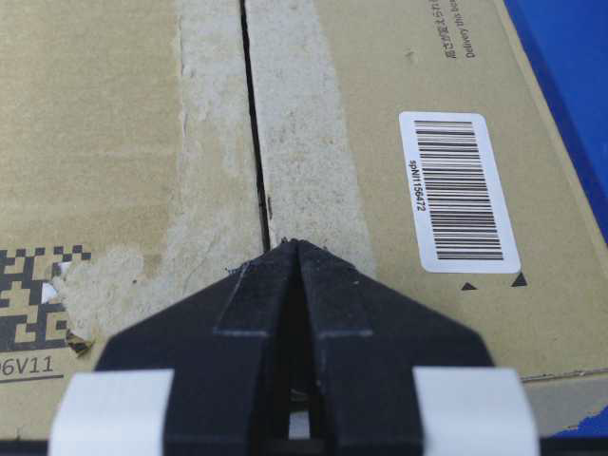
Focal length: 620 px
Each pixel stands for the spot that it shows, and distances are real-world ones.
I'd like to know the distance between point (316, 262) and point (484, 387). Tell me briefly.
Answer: Best guess: 6.4cm.
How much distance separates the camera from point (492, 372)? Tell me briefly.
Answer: Roughly 8.4cm.
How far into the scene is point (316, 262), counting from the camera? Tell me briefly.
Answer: 14.0cm.
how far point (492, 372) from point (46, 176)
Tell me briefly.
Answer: Approximately 14.4cm.
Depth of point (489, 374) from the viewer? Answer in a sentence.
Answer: It's about 8.4cm away.
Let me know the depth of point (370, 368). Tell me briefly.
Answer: Roughly 8.6cm from the viewpoint.
